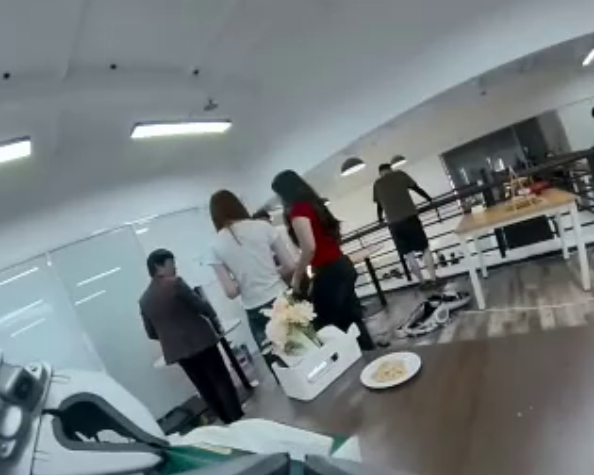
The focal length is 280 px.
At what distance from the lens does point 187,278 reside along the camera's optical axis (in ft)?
12.494

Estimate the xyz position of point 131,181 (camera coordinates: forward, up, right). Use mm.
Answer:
(3833, 880, -2319)

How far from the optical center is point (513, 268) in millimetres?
2770

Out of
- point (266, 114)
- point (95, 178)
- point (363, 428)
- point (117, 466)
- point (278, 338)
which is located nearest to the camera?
point (117, 466)

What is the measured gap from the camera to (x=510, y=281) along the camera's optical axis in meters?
2.508

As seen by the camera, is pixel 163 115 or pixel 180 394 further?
pixel 163 115

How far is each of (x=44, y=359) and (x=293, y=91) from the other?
184.08 inches

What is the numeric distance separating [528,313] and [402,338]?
1.119 meters

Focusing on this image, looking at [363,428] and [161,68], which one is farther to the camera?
[161,68]

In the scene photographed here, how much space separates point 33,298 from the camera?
241.7 cm

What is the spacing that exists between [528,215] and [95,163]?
486.9cm

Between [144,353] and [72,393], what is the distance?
3448 millimetres

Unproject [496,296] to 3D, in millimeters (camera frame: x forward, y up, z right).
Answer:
(2328, -463, 1890)

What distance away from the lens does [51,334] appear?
2.393 meters

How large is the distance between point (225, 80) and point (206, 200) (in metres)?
1.798

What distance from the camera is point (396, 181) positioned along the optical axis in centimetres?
348.7

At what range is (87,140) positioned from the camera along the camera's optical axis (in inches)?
127.52

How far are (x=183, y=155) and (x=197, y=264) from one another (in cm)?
187.2

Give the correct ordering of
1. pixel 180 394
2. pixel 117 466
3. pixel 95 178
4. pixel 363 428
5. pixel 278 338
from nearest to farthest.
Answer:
pixel 117 466 < pixel 363 428 < pixel 278 338 < pixel 180 394 < pixel 95 178

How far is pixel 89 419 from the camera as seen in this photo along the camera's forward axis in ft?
0.561

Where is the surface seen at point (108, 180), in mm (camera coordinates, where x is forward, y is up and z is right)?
(3612, 903, -2545)

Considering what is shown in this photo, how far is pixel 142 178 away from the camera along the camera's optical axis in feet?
13.031

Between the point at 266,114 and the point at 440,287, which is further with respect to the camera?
the point at 266,114
